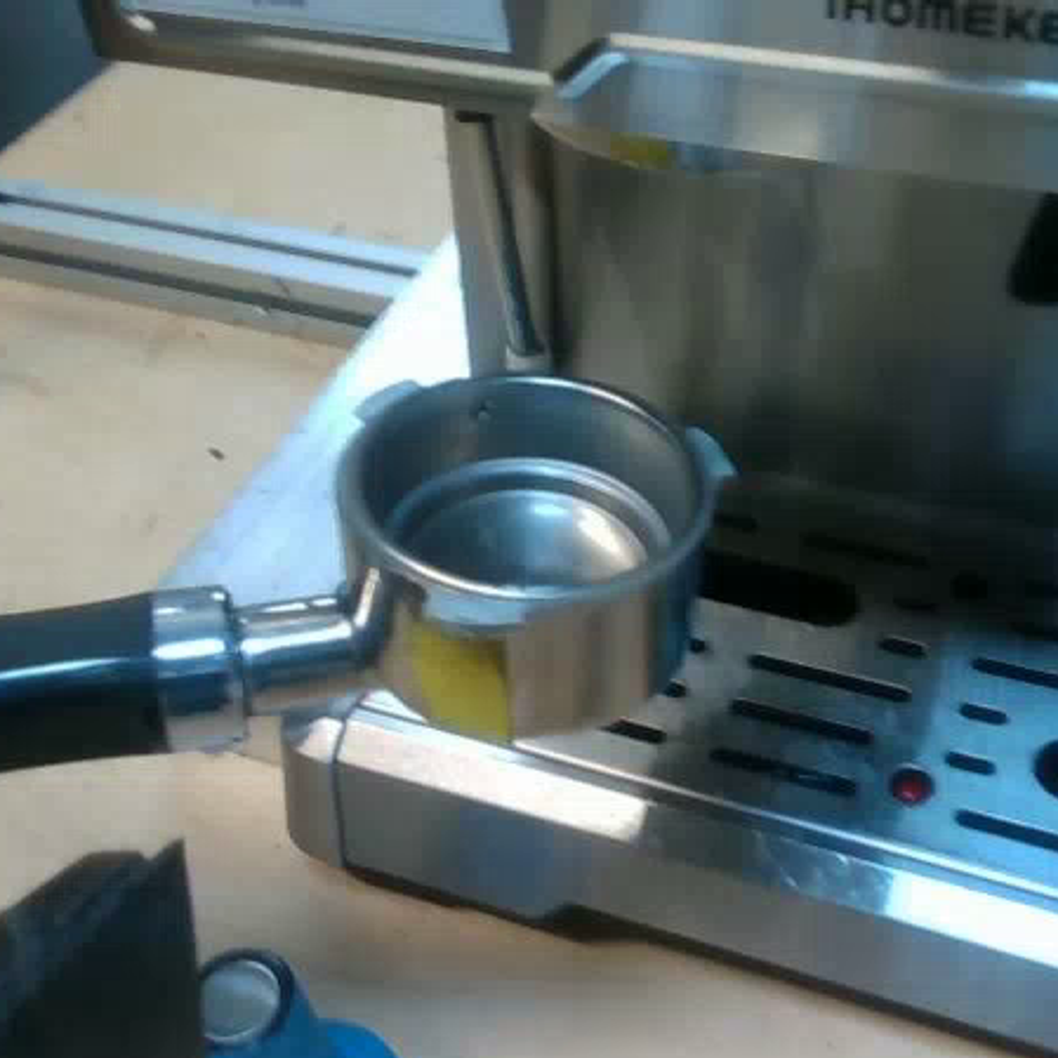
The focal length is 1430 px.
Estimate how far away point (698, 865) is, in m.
0.334
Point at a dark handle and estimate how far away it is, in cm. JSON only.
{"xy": [27, 689], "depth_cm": 22.4}
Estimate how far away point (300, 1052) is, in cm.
30.8
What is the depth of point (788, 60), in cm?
20.7
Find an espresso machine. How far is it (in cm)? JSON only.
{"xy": [1016, 293], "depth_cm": 27.0}
